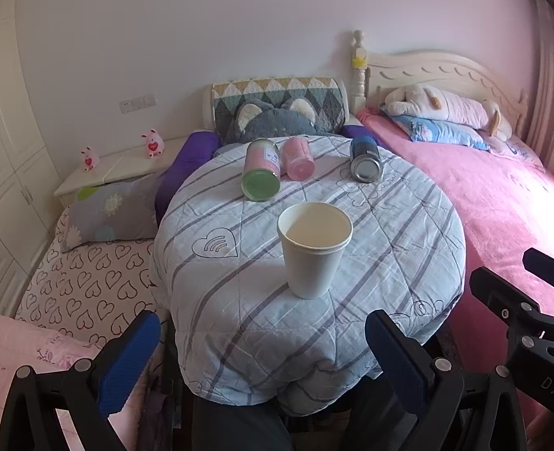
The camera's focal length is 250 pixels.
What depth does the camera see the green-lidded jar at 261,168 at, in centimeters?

39.0 centimeters.

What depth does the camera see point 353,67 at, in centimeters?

113.5 centimeters.

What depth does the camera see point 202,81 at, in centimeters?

118.9 centimeters.

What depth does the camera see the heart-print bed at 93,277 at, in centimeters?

82.7 centimeters.

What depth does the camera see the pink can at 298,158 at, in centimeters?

44.3 centimeters.

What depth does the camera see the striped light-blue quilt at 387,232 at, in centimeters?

35.4 centimeters.

